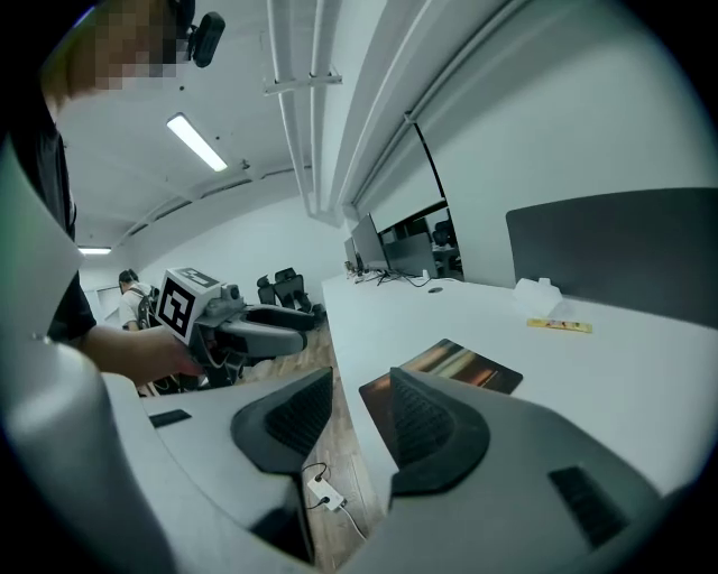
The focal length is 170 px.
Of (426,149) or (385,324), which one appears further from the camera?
(426,149)

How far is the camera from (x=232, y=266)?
2.822m

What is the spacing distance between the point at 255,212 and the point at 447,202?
3.431 meters

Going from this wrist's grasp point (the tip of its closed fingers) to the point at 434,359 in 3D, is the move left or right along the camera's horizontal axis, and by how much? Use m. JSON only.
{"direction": "right", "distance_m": 0.166}

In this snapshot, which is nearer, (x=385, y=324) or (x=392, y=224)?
(x=385, y=324)

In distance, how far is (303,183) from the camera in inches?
71.95

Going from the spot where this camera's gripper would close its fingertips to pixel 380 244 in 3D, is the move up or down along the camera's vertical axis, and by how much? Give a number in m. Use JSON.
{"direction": "up", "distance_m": 0.294}

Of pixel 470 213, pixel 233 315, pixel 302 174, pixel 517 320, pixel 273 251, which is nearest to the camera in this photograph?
pixel 233 315

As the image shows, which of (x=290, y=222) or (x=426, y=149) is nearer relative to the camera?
(x=426, y=149)

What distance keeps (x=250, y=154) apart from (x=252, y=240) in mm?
1609

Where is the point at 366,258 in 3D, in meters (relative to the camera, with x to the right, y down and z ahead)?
(0.044, -0.229, 1.427)

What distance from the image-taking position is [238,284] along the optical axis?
112.27 inches

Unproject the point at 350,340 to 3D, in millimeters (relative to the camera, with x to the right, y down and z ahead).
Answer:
(-35, 185, 551)

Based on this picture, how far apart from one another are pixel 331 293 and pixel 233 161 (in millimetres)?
3198

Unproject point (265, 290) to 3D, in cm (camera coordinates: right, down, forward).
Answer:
(-155.0, 9.3, 253.0)

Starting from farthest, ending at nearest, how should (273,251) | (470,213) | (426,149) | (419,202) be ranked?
(273,251) → (419,202) → (426,149) → (470,213)

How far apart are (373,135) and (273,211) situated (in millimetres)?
2732

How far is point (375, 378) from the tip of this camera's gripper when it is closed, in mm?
279

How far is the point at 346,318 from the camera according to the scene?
76.4 centimetres

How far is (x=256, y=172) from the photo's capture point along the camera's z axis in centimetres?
274.7

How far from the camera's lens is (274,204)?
297.9cm

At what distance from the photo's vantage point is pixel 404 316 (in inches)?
22.95

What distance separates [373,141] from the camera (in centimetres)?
106.0

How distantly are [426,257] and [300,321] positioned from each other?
76.0cm

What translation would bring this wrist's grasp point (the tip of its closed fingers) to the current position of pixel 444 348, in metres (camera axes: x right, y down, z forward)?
(0.199, 0.092, 0.247)

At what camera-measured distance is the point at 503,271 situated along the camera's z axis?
2.300 feet

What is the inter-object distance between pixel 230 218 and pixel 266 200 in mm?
826
